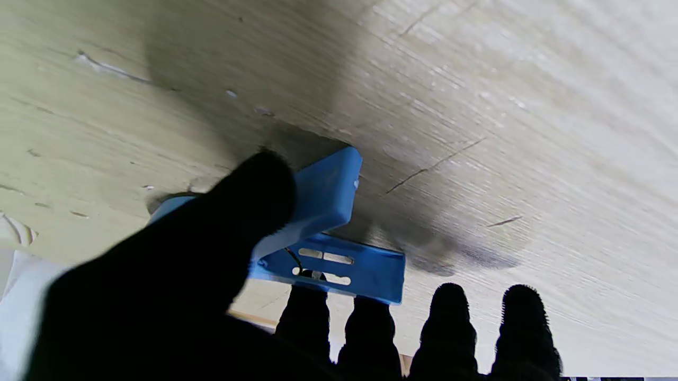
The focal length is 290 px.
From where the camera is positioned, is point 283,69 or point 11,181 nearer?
point 283,69

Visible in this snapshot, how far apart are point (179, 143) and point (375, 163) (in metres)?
0.08

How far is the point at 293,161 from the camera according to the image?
0.376 feet

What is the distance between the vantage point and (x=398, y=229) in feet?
0.48

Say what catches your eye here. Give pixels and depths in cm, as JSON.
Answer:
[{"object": "peg", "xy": [328, 211], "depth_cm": 9.2}]

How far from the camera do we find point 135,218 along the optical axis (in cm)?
19.2

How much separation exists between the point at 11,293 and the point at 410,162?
572 millimetres

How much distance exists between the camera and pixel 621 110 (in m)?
0.08

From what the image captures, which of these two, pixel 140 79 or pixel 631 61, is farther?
pixel 140 79

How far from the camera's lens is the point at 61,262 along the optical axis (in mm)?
327

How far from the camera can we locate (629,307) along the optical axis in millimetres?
178

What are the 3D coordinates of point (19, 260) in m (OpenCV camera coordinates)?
(-0.466, 0.097, 0.403)

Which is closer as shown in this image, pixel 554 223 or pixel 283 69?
pixel 283 69

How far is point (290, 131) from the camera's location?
0.334 ft

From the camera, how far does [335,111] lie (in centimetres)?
9.2

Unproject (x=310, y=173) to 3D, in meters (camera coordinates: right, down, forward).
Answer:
(-0.014, -0.007, 0.108)

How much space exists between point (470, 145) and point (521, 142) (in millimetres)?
15

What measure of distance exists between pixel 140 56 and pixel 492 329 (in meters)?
0.31
